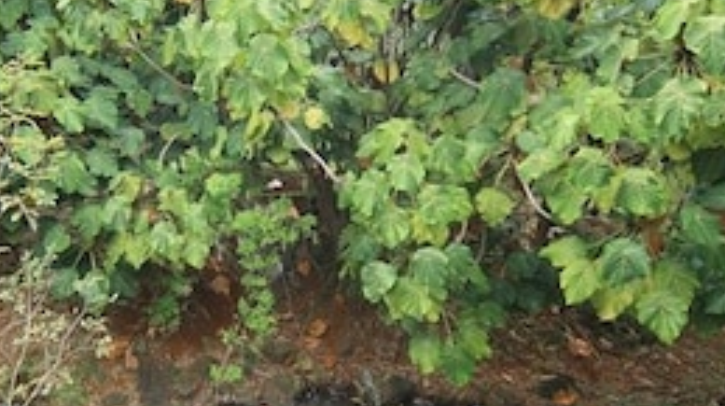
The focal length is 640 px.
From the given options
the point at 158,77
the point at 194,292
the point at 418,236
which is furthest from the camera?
the point at 194,292

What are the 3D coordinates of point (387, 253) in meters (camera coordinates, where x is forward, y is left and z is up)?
(3.58, -0.09, -0.28)

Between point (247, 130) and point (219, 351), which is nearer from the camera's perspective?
point (247, 130)

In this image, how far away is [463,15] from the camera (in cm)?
373

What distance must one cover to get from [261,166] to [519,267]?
62.1 inches

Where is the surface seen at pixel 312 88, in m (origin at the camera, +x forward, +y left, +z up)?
(3.53, 0.32, 0.62)

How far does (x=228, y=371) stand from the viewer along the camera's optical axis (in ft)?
12.8

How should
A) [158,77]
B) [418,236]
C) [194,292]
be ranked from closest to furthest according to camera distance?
[418,236] < [158,77] < [194,292]

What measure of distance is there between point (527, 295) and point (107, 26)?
106 inches

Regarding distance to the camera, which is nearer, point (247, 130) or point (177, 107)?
point (247, 130)

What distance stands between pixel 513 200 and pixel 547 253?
31cm

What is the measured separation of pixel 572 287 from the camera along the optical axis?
3072 millimetres

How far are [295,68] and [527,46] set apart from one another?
125cm

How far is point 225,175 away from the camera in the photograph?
11.4 feet

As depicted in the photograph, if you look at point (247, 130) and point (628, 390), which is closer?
point (247, 130)

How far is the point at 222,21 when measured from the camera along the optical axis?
2926 millimetres

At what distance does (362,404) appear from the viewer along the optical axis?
3.93 meters

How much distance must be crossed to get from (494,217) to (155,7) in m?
1.99

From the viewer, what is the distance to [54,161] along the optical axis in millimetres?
3128

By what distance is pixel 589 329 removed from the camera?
4422 millimetres

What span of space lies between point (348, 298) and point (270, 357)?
28.1 inches

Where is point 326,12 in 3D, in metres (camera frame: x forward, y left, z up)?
(3.10, 0.22, 0.90)

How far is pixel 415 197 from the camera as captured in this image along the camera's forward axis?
3175 millimetres
